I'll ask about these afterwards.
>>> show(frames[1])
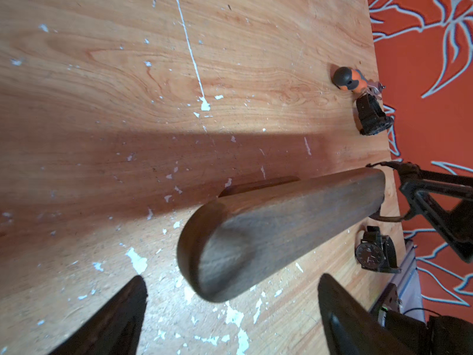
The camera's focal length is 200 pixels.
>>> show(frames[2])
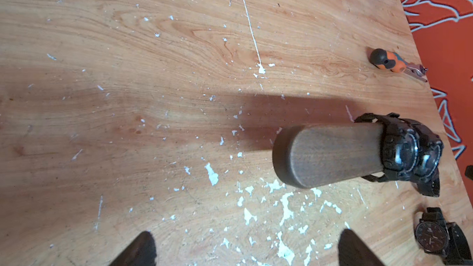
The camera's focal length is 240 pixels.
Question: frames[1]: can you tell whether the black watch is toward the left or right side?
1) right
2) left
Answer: 1) right

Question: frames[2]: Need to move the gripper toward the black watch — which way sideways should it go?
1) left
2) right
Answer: 2) right

